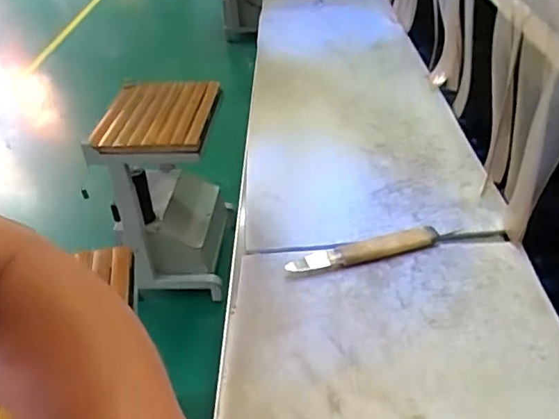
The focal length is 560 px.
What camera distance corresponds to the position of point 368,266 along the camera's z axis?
0.578 metres

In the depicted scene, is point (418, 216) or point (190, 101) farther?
point (190, 101)

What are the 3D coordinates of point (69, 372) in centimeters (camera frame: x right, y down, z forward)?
(-11.9, 9.2, 31.2)

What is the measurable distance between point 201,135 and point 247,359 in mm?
956

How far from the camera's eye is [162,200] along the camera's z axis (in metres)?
1.663

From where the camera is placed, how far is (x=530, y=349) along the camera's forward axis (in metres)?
0.479

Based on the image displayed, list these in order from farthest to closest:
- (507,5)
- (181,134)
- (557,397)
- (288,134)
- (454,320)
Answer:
(181,134) > (288,134) > (507,5) > (454,320) > (557,397)

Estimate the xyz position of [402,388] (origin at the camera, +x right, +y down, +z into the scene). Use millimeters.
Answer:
(101, 147, 452)

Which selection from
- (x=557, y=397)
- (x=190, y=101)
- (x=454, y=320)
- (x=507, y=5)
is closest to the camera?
(x=557, y=397)

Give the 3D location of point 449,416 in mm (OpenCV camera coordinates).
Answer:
(133, 162, 431)

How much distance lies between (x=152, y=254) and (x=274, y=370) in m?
1.218

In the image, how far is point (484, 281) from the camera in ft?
1.798

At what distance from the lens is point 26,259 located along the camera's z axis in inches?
13.10

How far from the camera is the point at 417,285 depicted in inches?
21.60

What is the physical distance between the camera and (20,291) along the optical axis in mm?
327

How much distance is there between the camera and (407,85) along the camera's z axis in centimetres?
90.8

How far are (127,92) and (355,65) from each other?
2.367 feet

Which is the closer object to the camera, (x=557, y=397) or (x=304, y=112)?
(x=557, y=397)

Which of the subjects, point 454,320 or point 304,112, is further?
point 304,112

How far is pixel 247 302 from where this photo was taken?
1.790 ft

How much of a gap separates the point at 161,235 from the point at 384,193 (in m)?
0.997

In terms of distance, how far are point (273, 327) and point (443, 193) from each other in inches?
11.34

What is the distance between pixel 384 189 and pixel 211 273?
985 millimetres
